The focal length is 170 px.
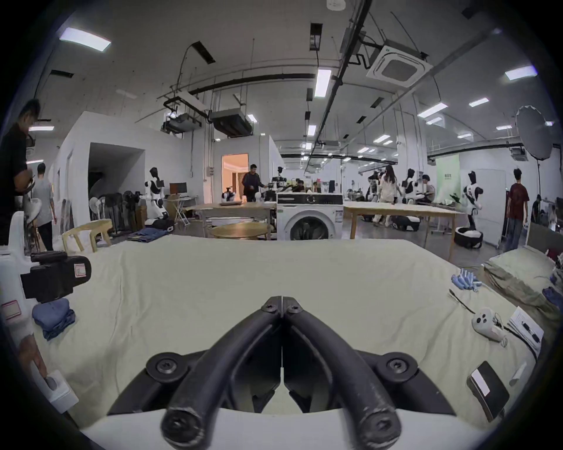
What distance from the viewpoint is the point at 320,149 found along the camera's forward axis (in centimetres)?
768.0

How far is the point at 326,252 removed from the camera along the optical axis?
0.807 metres

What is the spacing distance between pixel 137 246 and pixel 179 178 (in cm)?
553.6

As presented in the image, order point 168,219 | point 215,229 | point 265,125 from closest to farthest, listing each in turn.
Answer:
point 215,229, point 168,219, point 265,125

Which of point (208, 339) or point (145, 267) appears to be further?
point (145, 267)

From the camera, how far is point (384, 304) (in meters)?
0.371

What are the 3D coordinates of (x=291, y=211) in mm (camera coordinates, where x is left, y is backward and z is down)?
(-89, -1417, -116)

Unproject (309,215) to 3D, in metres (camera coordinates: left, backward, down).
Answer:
(-0.240, -1.413, -0.081)

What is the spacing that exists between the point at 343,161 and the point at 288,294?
8.107 metres

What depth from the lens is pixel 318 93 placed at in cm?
330.4

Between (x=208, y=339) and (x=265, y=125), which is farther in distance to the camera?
(x=265, y=125)

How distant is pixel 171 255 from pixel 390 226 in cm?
489.3

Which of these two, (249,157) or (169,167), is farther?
(249,157)

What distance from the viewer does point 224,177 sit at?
21.416ft

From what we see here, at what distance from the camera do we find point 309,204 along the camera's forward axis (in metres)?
1.387

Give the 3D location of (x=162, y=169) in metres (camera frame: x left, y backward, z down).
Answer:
(3.852, -4.342, -1.803)

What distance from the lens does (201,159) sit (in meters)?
5.447

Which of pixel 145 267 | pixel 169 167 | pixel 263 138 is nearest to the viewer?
pixel 145 267

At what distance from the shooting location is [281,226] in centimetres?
146.0

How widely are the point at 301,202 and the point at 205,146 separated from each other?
584.8 centimetres

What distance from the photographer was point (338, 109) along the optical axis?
21.821ft

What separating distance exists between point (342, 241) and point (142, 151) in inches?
220.84

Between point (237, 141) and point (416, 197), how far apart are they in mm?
6367
